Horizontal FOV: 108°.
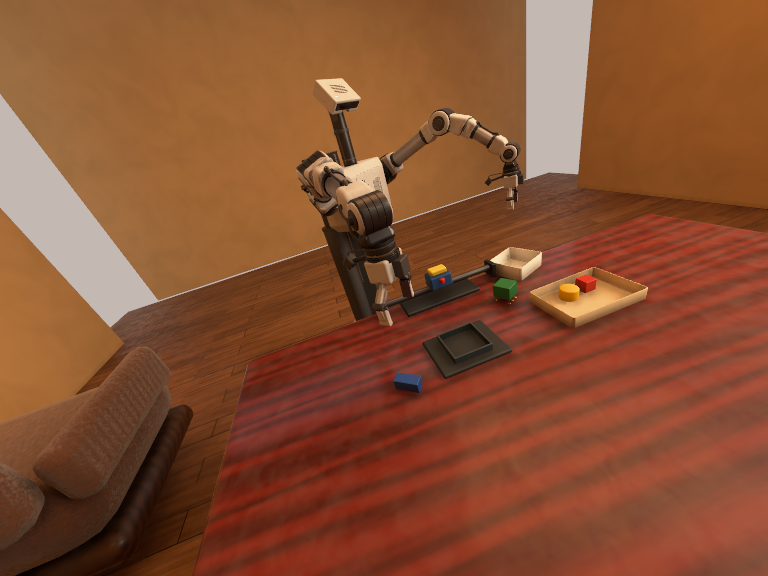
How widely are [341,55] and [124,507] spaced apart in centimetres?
444.8

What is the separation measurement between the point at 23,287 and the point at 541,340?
377.4 centimetres

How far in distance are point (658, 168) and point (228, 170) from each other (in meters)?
4.916

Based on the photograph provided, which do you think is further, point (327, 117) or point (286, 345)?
point (327, 117)

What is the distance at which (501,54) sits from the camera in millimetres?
3892

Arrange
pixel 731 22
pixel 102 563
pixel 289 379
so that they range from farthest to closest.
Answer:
pixel 731 22, pixel 102 563, pixel 289 379

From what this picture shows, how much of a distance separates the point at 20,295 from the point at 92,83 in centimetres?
238.4

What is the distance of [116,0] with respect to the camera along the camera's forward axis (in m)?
2.791

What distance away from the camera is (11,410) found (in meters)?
1.973

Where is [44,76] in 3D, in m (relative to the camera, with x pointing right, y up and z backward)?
(-3.530, 2.199, -2.877)

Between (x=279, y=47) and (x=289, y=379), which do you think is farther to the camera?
(x=279, y=47)

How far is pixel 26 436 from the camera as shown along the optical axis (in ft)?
3.636

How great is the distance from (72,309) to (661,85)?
5.949 m

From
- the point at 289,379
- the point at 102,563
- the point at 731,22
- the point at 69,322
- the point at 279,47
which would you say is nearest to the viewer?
the point at 289,379

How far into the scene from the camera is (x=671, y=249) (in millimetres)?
850

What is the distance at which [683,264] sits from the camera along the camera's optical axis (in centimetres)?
77.8

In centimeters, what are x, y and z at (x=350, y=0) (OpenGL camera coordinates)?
(-39.3, 337.2, -324.6)

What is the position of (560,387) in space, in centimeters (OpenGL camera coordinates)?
(35.4, -20.0, -55.5)

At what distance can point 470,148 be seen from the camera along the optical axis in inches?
170.37

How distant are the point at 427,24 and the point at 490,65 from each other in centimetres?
104.8

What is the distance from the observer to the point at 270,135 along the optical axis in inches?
141.33

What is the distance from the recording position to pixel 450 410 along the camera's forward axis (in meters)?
0.572
